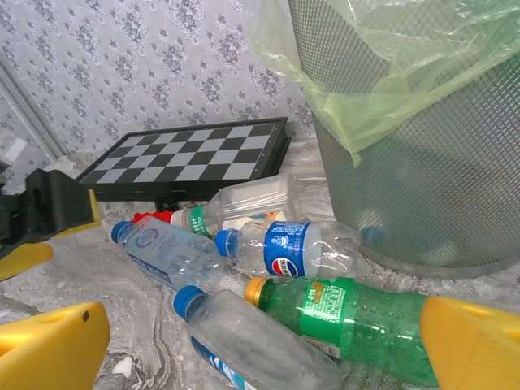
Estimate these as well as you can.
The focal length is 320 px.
Q: After a vertical cut through the gripper's center, which piece, right or left, should I keep to hold on to the green bottle at pixel (354, 321)?
A: right
Q: If a sideways scanning beam hits the yellow cap at pixel (253, 290) after the green bottle at pixel (354, 321), is it travelling toward the left or right?
A: left
